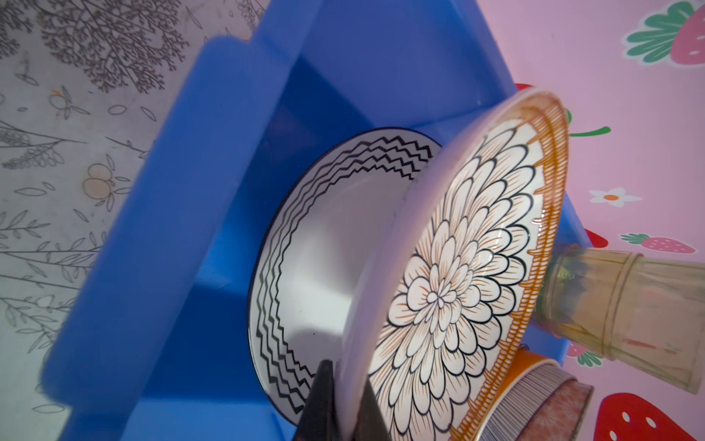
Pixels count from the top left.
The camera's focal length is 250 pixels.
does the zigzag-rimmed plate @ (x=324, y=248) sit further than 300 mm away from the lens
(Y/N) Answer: N
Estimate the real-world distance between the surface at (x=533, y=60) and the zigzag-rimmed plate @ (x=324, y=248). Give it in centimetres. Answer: 33.5
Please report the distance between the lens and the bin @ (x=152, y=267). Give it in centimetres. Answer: 6.0
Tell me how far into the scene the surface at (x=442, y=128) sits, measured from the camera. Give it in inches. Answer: 6.4
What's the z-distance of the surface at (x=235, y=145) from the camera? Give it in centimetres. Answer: 6.5
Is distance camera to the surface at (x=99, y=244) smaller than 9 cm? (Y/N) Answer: N
